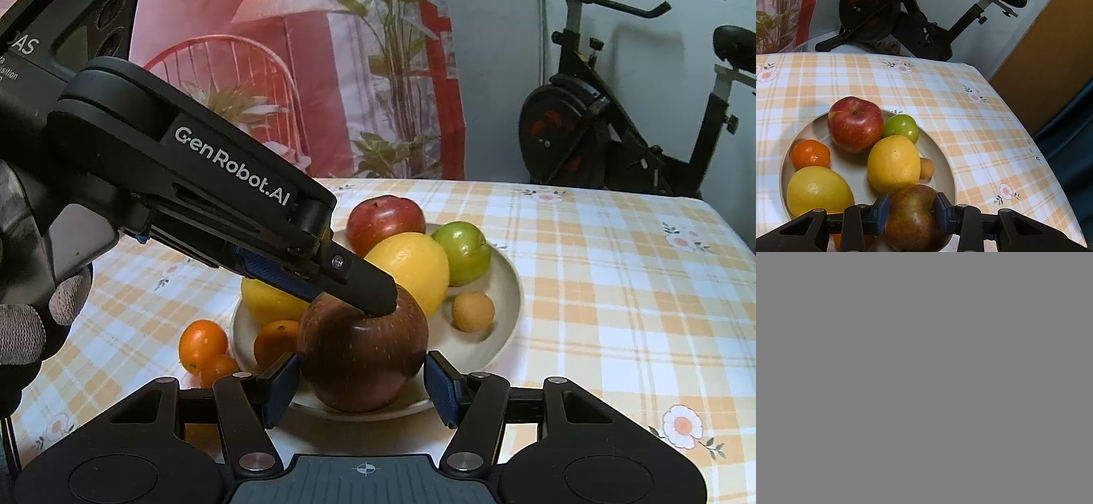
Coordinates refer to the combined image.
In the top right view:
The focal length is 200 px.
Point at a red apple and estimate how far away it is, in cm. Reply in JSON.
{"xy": [855, 128], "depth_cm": 19.2}
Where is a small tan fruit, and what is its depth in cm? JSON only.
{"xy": [926, 168], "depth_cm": 23.4}
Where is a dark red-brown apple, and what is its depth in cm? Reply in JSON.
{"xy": [918, 220], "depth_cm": 13.1}
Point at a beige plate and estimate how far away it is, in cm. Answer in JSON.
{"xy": [941, 161], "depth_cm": 25.1}
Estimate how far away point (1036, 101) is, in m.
0.684
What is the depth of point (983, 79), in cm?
51.9
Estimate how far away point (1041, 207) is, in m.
0.304
